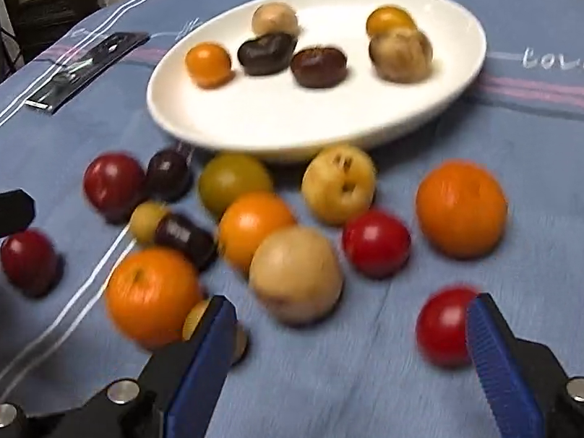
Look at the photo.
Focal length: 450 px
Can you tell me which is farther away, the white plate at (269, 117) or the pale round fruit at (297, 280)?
It would be the white plate.
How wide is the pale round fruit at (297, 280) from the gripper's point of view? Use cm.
3.6 cm or so.
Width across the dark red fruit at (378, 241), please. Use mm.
29 mm, roughly.
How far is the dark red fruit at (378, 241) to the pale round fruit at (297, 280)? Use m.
Close to 0.042 m.
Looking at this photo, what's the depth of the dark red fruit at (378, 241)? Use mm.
Its depth is about 192 mm.
